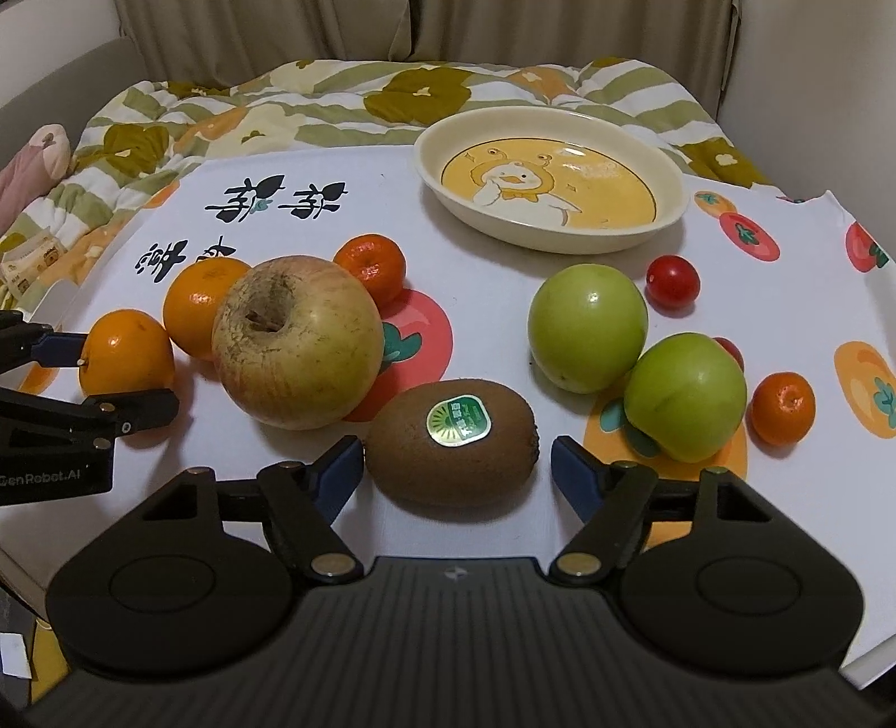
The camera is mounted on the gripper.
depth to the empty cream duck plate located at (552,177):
29.4 centimetres
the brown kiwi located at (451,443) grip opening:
5.7 centimetres
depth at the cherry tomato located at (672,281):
20.5 centimetres
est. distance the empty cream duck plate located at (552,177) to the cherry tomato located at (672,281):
13.6 centimetres
